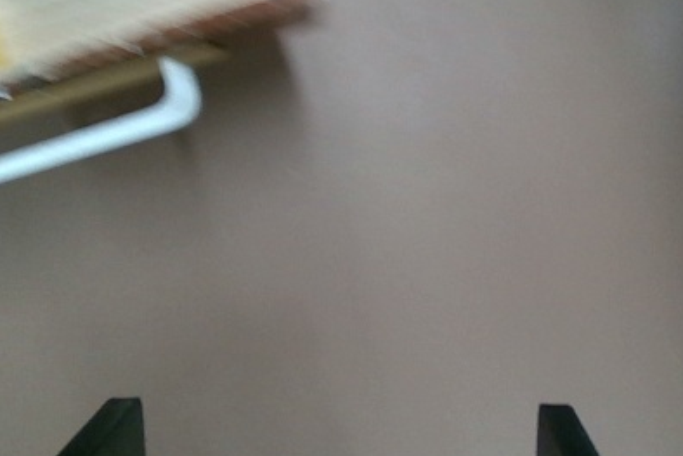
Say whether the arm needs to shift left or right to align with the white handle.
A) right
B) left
B
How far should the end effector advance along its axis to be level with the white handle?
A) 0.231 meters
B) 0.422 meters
A
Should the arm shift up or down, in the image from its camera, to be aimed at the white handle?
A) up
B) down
A
